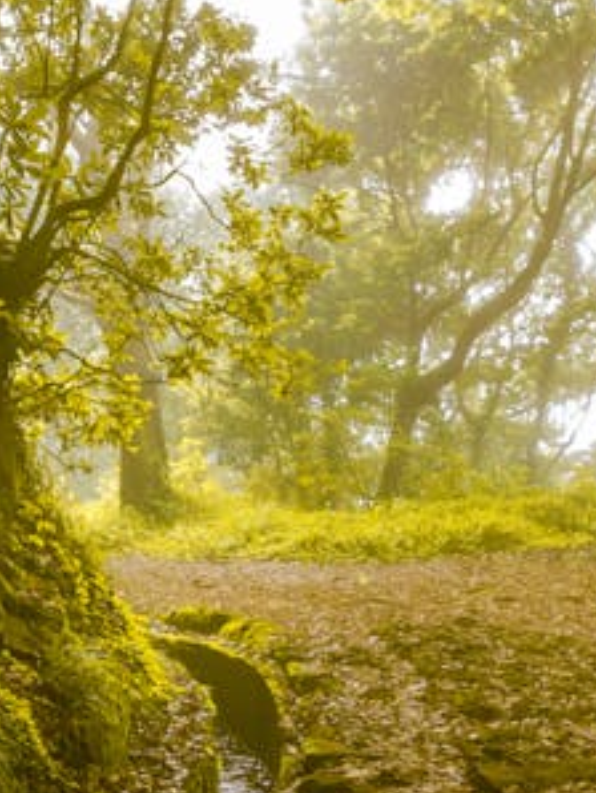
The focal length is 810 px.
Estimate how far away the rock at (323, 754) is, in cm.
490.8
